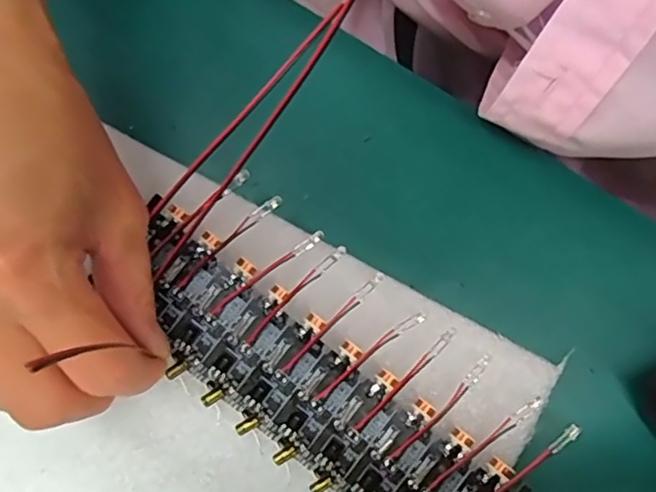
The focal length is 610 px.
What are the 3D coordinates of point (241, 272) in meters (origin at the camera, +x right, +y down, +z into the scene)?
(-0.030, 0.009, 0.214)

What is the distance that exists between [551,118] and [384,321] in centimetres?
9.2

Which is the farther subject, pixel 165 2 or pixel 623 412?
pixel 165 2

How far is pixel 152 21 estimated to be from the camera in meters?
0.254

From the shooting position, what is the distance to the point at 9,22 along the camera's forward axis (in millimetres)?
171

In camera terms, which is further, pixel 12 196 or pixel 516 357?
pixel 516 357

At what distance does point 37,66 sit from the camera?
171mm

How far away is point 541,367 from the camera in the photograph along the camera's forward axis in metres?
0.213

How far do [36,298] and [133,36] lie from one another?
5.56 inches

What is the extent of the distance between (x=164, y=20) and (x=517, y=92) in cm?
14.6

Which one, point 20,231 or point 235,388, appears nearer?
point 20,231

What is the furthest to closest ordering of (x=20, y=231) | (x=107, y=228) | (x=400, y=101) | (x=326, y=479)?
1. (x=400, y=101)
2. (x=326, y=479)
3. (x=107, y=228)
4. (x=20, y=231)

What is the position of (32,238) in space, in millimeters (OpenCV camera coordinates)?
(-72, -2, 150)

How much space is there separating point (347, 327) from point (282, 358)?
0.082 ft

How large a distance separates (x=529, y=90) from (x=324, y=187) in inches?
3.25

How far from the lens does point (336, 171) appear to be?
9.40 inches

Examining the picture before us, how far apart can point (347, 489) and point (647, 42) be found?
171 millimetres

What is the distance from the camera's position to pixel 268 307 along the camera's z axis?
0.213 meters

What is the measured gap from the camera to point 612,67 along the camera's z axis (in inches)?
7.58

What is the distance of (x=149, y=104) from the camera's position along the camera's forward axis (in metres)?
0.246

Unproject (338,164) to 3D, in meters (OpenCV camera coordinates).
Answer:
(0.004, -0.032, 0.239)

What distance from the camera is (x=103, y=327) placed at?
6.42 inches

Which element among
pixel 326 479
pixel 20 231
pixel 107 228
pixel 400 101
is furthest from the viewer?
pixel 400 101
